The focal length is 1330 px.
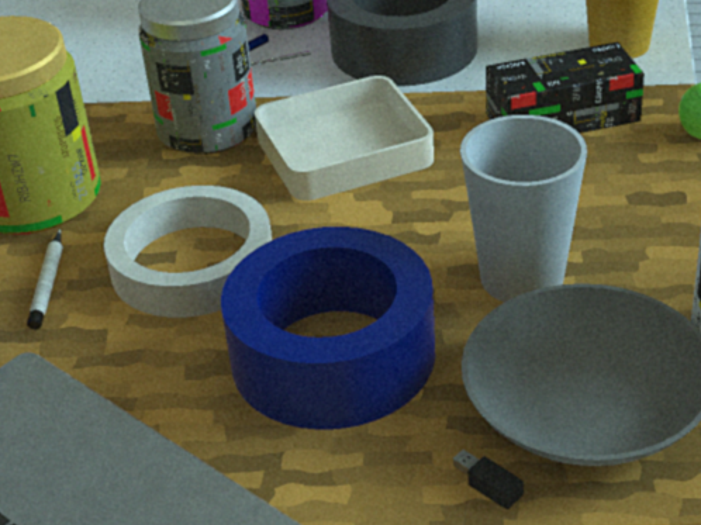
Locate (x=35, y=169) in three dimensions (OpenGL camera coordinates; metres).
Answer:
(-0.193, 0.057, -0.828)

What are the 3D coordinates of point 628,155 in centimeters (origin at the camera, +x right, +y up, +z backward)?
(18.7, 7.2, -88.5)

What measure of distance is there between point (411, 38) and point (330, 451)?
0.368 meters

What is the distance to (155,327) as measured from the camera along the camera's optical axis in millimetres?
782

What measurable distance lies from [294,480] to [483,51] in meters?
0.445

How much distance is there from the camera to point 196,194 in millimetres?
841

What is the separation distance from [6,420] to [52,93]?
209 mm

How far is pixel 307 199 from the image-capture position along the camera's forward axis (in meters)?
0.869

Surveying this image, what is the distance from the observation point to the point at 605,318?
73.4cm

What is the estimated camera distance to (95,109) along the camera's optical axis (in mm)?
977

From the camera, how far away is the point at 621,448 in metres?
0.673

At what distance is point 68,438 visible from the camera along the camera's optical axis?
700 mm

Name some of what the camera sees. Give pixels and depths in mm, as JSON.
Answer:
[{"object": "pen", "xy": [45, 283], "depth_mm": 807}, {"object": "cup", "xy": [522, 211], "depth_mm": 721}]

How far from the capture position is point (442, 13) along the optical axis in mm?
960

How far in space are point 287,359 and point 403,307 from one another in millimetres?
70
